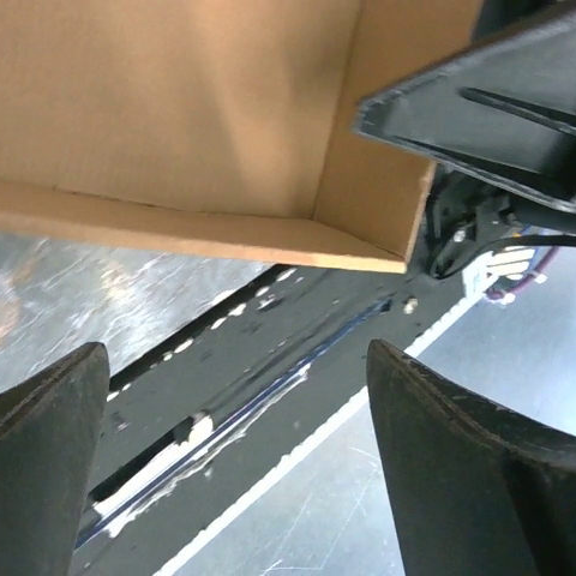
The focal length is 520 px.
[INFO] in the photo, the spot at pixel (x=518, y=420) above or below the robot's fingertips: below
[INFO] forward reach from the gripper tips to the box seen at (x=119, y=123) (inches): 3.7
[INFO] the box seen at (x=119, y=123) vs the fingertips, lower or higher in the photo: higher
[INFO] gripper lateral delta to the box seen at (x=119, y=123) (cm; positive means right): -4.4
